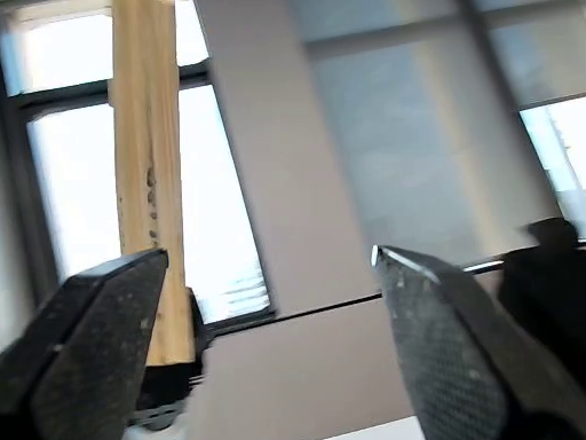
Query: Measure how far the point at x=459, y=409 and the point at x=398, y=314 are from each other.
A. 2.2 inches
B. 1.0 inches
C. 4.9 inches
Result: B. 1.0 inches
Query: Between the point at x=280, y=298 and the point at x=459, y=409, what's closest to the camera?
A. the point at x=459, y=409
B. the point at x=280, y=298
Result: A. the point at x=459, y=409
Query: Need to know the nearer one: the point at x=475, y=377 or the point at x=144, y=361.
A. the point at x=144, y=361
B. the point at x=475, y=377
Result: B. the point at x=475, y=377
Query: Quick one: depth of the point at x=416, y=260?
A. 3.2 inches
B. 1.8 inches
Result: A. 3.2 inches
